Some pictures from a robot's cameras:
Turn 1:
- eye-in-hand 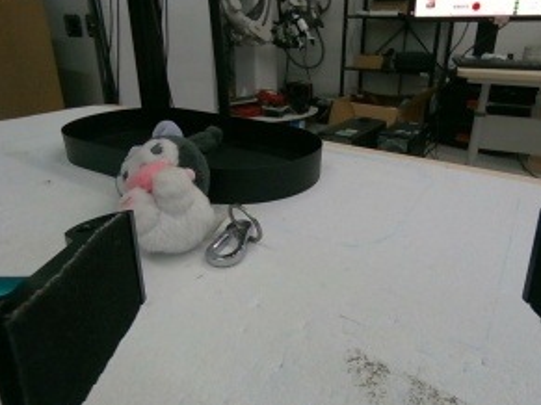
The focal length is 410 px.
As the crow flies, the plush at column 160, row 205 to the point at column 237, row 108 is 2.76 meters.
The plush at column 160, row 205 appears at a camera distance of 0.23 meters.
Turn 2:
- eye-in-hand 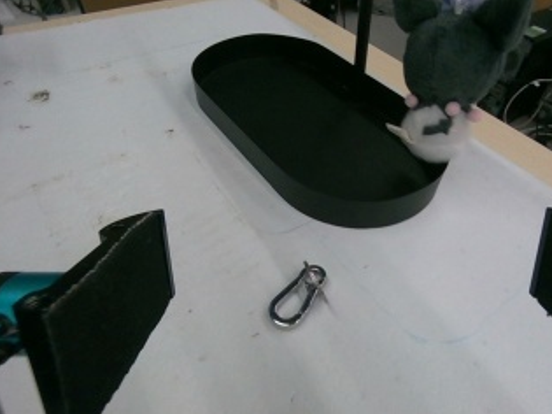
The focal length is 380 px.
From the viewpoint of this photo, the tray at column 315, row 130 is 0.37 meters away.
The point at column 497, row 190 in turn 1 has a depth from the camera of 0.34 meters.
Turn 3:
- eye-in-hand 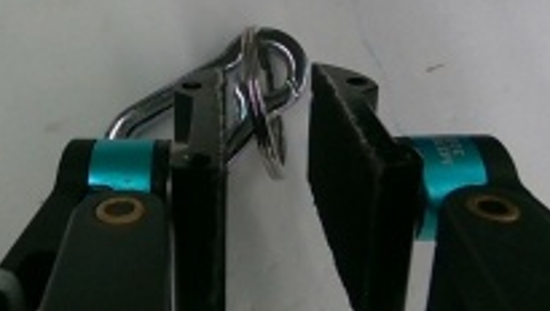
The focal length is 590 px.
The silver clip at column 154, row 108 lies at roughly 0.12 meters from the camera.
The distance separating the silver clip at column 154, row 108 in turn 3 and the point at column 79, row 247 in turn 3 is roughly 0.06 meters.
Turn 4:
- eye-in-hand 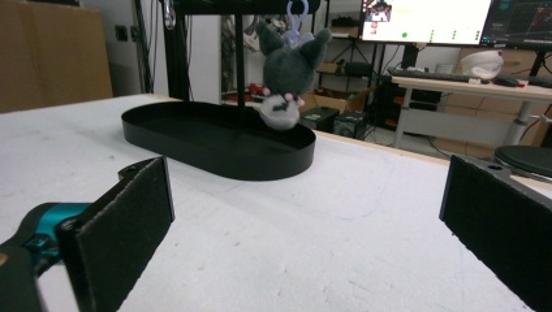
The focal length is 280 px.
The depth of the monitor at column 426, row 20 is 1.45 meters.
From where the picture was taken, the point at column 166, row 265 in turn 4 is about 0.19 meters away.
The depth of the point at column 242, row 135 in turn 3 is 0.11 meters.
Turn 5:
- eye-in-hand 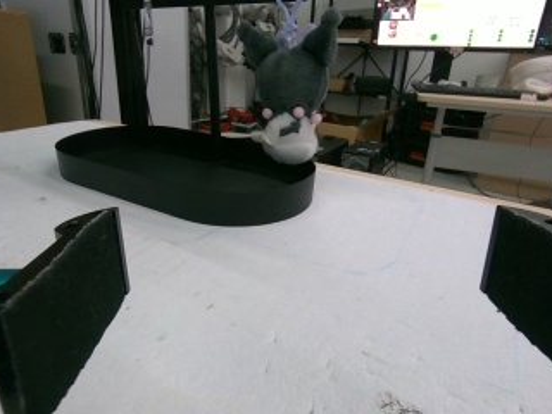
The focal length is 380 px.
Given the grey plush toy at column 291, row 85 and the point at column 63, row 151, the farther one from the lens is the point at column 63, row 151.
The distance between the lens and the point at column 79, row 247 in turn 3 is 0.06 meters.
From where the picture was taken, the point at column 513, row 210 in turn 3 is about 0.07 meters away.
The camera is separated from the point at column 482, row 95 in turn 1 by 1.56 meters.
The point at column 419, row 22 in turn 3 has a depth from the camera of 0.14 meters.
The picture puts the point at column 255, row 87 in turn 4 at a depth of 2.95 meters.
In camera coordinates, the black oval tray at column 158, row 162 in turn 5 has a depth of 0.44 meters.
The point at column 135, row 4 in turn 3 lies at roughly 0.12 meters from the camera.
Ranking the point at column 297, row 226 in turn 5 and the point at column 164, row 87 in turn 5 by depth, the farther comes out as the point at column 164, row 87 in turn 5.
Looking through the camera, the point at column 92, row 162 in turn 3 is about 0.08 meters away.
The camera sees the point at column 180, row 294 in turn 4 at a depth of 0.17 meters.
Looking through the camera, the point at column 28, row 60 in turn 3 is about 0.12 meters away.
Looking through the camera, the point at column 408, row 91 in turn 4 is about 1.62 meters away.
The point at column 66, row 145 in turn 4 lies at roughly 0.37 meters from the camera.
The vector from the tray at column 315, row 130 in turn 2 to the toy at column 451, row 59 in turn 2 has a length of 0.15 meters.
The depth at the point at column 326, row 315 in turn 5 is 0.21 meters.
